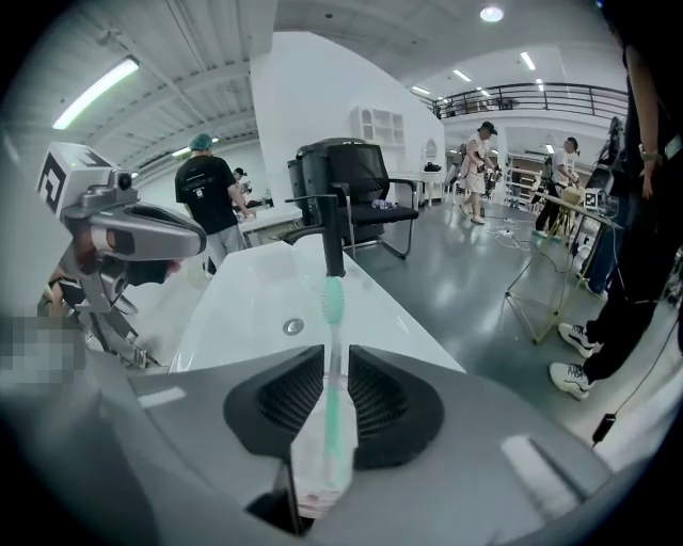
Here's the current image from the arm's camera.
<question>what is distance of the faucet at pixel (332, 230) to the camera
Answer in cm. Answer in a sentence.</question>
<answer>The camera sees the faucet at pixel (332, 230) at a depth of 32.0 centimetres.</answer>
<question>I need to know which is nearer the camera, point (479, 240) or point (392, 273). Answer in a sentence.</question>
<answer>Checking point (479, 240) against point (392, 273), the one with less depth is point (392, 273).</answer>
<question>What distance separates point (416, 256) from the camera in cm? Answer in a sentence.</question>
<answer>Point (416, 256) has a depth from the camera of 134.8 centimetres.</answer>
<question>Would point (435, 319) be more than 33 centimetres from the camera in this shot? Yes or no?</question>
<answer>yes</answer>
